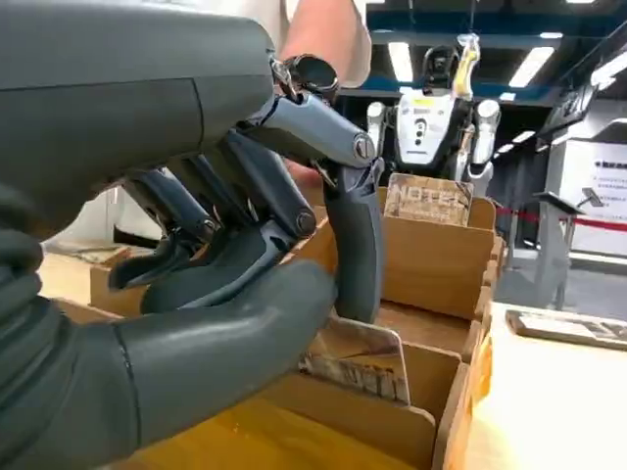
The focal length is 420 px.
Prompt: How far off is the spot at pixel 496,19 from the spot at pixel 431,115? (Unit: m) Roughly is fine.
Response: 2.6 meters.

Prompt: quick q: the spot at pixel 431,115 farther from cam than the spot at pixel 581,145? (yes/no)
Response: No.

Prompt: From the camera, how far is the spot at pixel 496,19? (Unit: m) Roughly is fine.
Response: 3.8 meters.

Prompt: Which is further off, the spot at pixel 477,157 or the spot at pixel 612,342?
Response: The spot at pixel 477,157.

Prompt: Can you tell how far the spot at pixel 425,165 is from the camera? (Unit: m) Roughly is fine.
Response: 2.0 meters.

